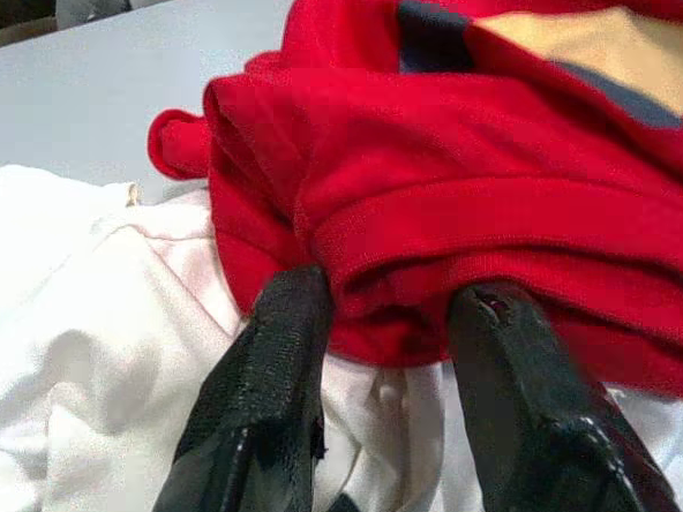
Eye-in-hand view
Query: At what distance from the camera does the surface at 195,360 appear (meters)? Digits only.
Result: 0.121
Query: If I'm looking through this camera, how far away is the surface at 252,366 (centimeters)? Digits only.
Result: 6.5
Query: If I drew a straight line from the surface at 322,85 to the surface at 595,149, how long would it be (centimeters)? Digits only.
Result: 6.6
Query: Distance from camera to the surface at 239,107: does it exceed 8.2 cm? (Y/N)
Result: Y
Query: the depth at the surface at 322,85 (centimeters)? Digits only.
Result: 11.4
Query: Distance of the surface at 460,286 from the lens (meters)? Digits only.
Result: 0.089
